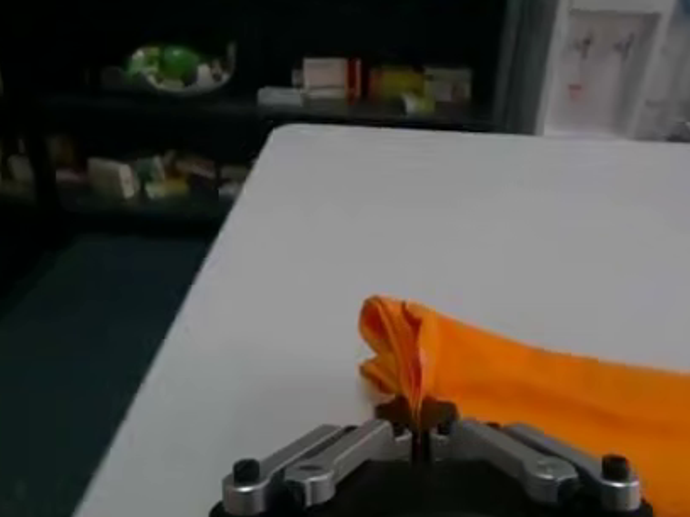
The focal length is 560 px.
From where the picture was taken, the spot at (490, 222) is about 17.7 inches away.
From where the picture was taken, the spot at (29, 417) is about 53.2 inches away.
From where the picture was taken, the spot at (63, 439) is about 51.1 inches away.
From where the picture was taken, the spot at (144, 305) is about 66.5 inches away.
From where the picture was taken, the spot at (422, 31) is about 68.0 inches away.
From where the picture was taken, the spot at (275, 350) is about 12.9 inches away.
